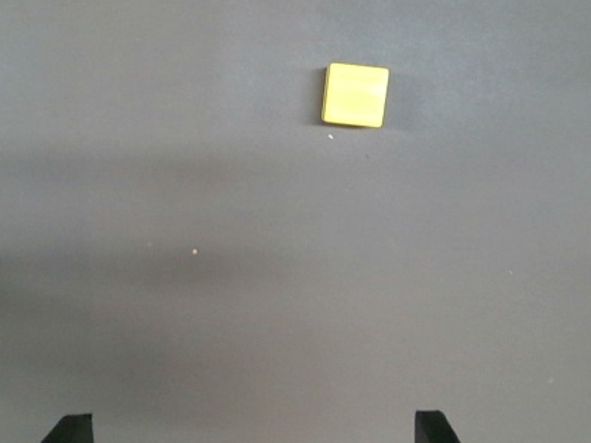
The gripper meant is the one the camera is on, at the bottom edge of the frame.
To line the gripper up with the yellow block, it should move 6.7 centimeters right and 13.9 centimeters up.
